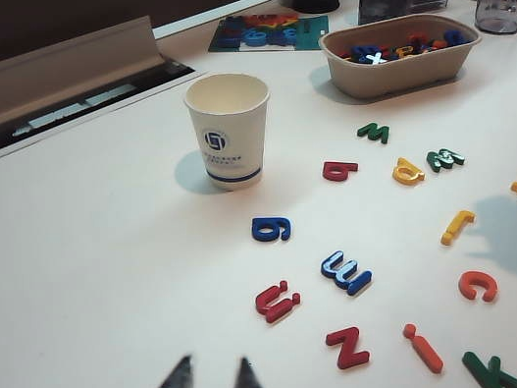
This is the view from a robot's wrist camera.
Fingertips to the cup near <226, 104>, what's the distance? 34.0 cm.
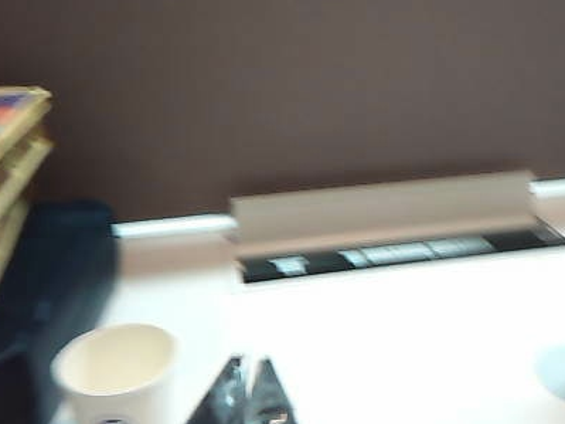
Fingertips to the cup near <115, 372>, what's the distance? 38.2 cm.
